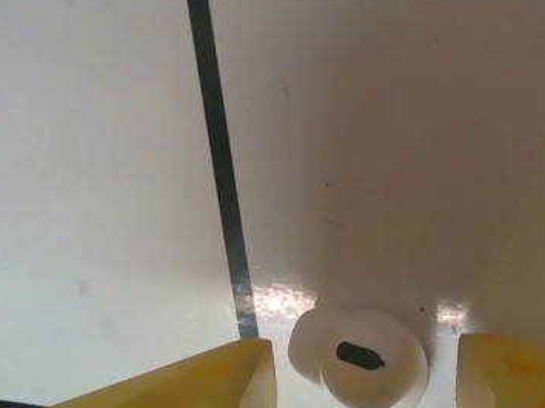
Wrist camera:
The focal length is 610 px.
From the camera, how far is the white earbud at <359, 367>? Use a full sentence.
Along the camera's viewing axis, the white earbud at <359, 367> is 9.4 cm out.
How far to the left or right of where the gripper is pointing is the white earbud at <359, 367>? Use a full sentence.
The left-right offset of the white earbud at <359, 367> with respect to the end effector is 0.1 cm left.
